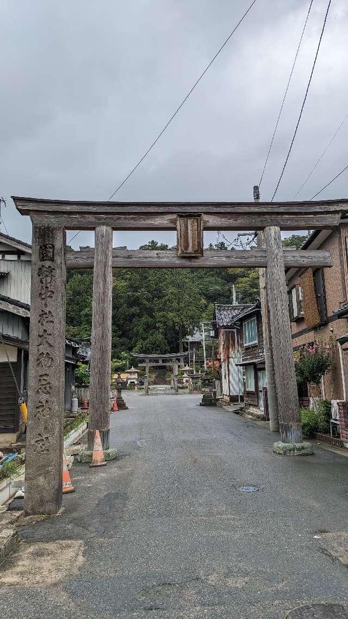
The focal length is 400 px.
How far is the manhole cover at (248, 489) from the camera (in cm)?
693.8
